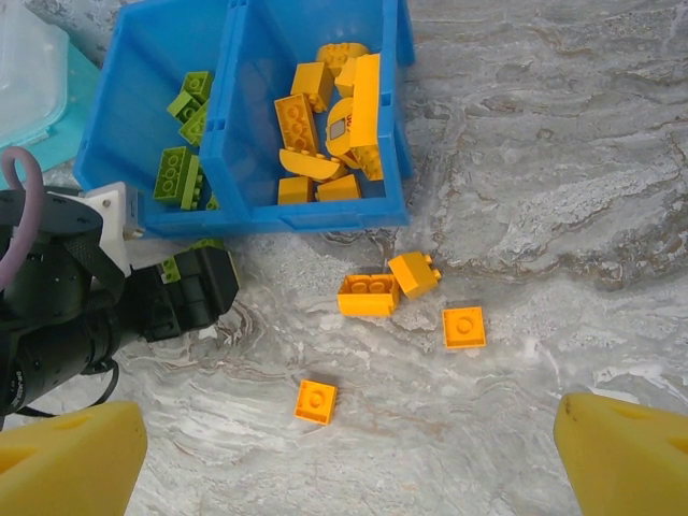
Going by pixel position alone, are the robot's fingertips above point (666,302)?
no
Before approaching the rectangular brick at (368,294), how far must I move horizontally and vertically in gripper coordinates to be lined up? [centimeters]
right by 1.9; down by 10.4
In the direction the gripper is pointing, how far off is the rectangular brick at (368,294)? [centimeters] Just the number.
23.5
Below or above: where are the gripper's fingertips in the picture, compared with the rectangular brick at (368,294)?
below
